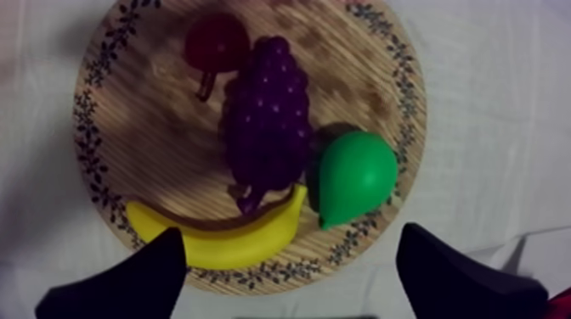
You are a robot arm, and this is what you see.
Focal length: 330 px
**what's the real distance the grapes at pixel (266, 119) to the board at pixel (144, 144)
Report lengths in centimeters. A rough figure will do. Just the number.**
11

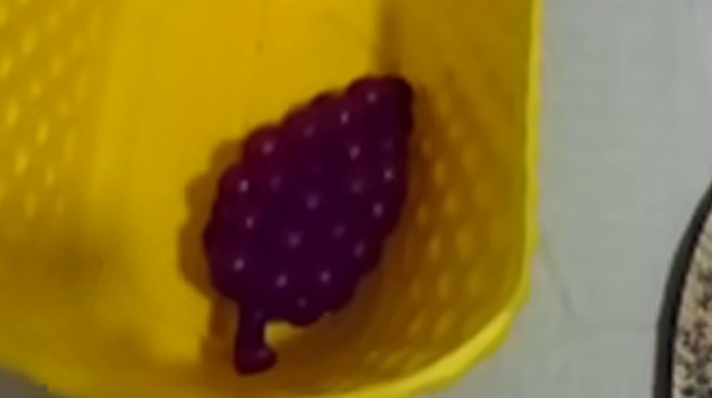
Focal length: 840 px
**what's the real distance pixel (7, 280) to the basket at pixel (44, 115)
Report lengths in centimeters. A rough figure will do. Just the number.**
7

